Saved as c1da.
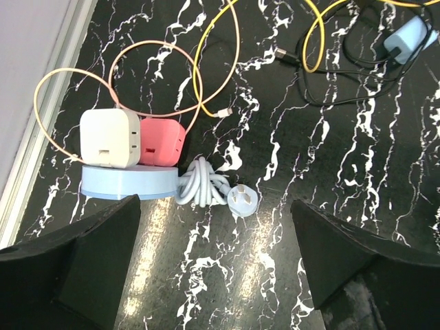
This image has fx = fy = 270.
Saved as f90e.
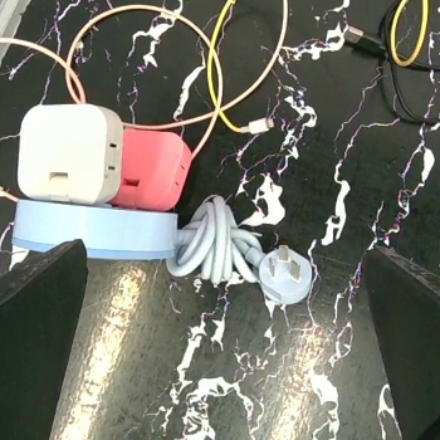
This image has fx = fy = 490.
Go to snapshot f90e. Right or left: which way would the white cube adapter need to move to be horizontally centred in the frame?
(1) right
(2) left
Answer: 1
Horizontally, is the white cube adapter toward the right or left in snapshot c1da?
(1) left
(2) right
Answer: 1
